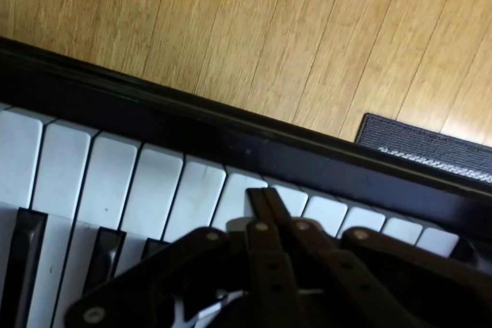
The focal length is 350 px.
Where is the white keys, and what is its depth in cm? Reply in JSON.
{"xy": [151, 191], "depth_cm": 18.5}
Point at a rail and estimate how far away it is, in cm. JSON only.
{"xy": [192, 129], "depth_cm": 19.2}
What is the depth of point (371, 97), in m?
0.90
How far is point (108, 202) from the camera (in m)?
0.18
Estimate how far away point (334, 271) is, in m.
0.09
